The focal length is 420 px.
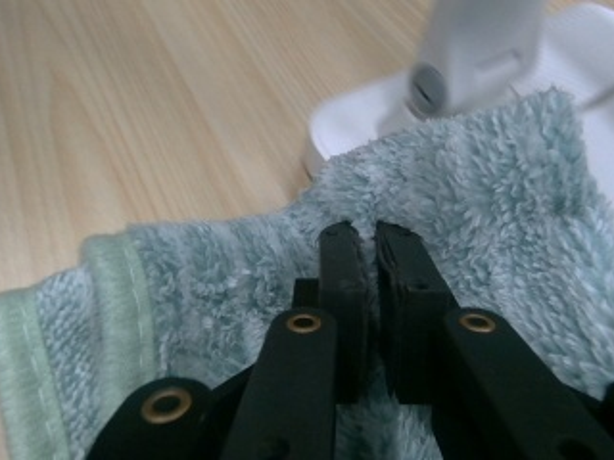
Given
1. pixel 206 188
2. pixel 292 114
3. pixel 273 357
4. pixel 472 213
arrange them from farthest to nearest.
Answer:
1. pixel 292 114
2. pixel 206 188
3. pixel 472 213
4. pixel 273 357

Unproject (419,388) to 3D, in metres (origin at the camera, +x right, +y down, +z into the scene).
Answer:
(0.022, 0.030, 0.079)

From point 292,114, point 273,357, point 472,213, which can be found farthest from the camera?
point 292,114

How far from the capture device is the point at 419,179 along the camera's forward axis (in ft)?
0.361

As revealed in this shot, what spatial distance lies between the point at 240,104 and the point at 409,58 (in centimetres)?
7.7

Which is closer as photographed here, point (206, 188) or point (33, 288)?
point (33, 288)

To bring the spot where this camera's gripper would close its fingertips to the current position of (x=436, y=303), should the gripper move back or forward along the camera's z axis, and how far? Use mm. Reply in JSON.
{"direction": "back", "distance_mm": 36}

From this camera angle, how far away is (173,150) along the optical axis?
0.136m

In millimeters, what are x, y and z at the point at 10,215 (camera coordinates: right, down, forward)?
(-82, -4, 118)

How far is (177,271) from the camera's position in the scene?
96 millimetres

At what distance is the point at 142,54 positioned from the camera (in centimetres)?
15.5

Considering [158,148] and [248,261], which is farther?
[158,148]

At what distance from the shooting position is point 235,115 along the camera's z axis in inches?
5.78

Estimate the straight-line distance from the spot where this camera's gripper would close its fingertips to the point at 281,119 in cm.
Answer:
6.3

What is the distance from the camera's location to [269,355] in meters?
0.065

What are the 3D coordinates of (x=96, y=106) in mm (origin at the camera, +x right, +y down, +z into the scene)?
(-69, -41, 141)

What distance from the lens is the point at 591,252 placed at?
0.103 meters

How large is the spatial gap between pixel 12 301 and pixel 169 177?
0.055 meters

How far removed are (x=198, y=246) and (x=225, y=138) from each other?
2.13 inches

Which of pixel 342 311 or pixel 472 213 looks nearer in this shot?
pixel 342 311

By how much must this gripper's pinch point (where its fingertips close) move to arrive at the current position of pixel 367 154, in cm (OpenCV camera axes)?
(0.3, -2.8, 0.5)

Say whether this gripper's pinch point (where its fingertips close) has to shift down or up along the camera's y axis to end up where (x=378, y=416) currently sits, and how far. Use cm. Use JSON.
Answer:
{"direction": "down", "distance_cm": 3.3}

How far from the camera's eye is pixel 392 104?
141 mm

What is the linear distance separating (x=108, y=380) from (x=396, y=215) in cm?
7.8

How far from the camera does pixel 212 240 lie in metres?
0.103

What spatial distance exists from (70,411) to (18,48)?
0.128 meters
